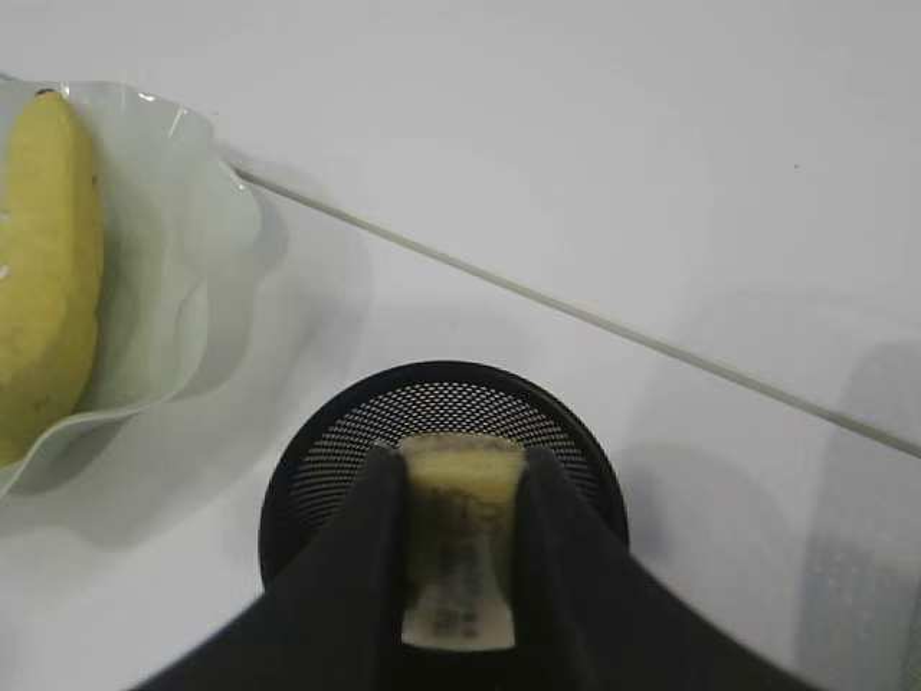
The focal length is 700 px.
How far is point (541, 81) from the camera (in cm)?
43.1
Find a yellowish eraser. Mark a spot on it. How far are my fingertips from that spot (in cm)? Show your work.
Where the fingertips would meet: at (456, 466), depth: about 12.1 cm
Yellowish eraser: at (461, 540), depth: about 10.7 cm
Ahead = object depth - fingertip depth = 10.7 - 12.1 = -1.4 cm
Right of the fingertips: about 0.1 cm
Down from the fingertips: about 0.8 cm
Total distance = sqrt(ahead^2 + right^2 + down^2) = sqrt((-1.4)^2 + 0.1^2 + 0.8^2) = 1.6 cm
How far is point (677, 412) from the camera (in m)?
0.295
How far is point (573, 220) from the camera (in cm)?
36.1
